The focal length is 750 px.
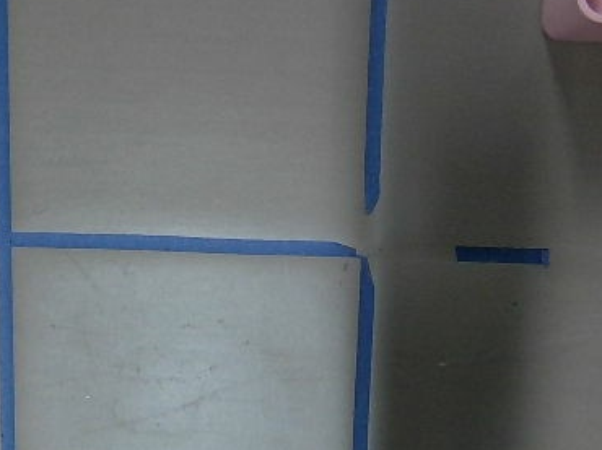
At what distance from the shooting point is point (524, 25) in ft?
1.561

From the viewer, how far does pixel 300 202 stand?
49.2cm

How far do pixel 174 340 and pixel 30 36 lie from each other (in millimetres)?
217

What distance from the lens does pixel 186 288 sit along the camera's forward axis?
0.500 metres

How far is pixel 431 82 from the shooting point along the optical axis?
1.580 feet

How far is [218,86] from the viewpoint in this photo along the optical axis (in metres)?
0.490

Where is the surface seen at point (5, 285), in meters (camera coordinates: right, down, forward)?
(-0.197, 0.040, 0.506)

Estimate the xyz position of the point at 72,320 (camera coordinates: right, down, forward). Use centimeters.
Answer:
(-15.3, 6.4, 50.6)

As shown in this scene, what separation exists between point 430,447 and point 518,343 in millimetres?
91

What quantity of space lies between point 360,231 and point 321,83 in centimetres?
9.8

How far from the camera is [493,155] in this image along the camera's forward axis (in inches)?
19.00

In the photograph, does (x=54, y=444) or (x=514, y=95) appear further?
(x=54, y=444)

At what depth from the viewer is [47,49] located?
494mm

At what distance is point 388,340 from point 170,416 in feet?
0.512

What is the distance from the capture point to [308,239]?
0.493 m

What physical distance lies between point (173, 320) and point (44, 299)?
8.7 cm

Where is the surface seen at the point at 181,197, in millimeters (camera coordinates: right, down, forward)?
(-78, -18, 496)

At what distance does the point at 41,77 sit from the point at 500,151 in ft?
0.978

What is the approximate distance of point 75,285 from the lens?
1.653 feet
